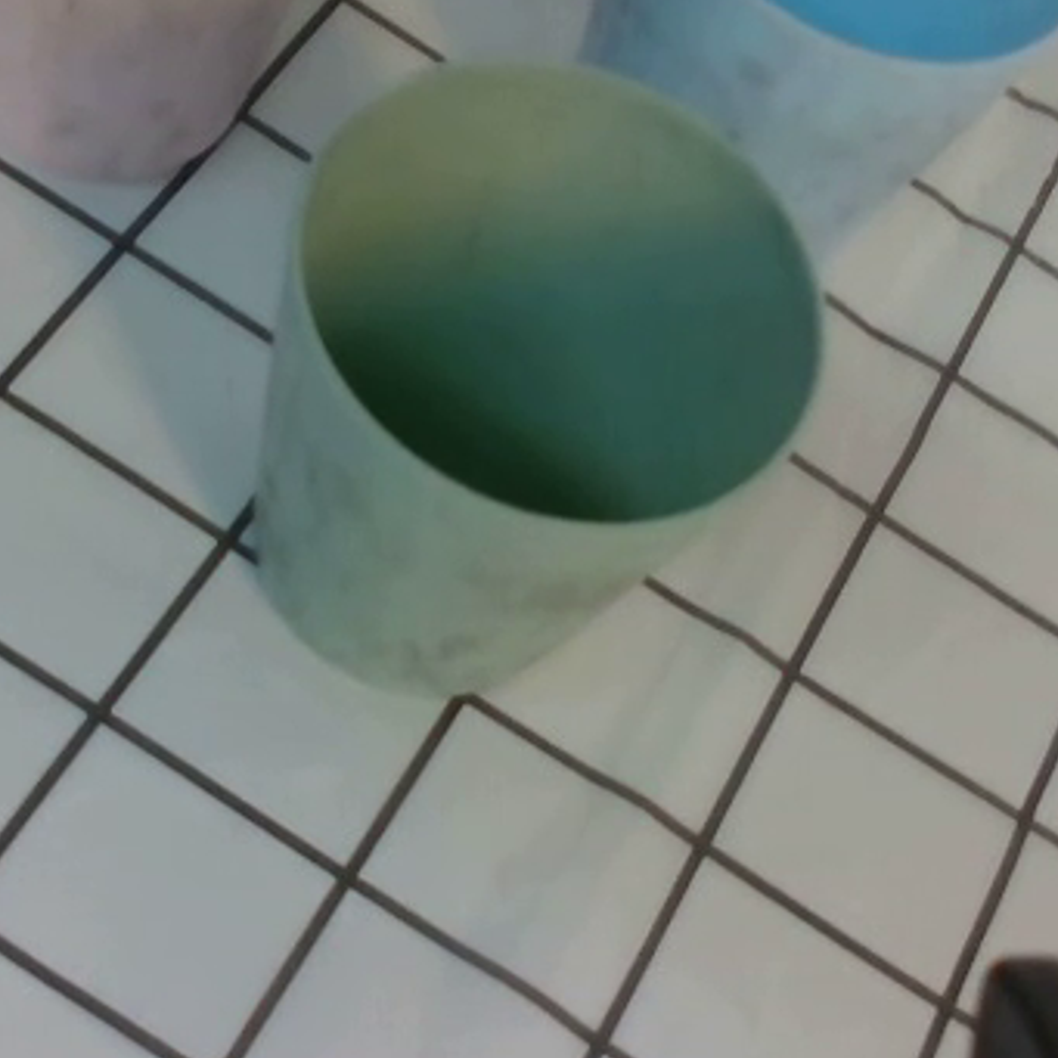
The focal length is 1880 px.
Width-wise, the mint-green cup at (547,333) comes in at 7.5 cm.
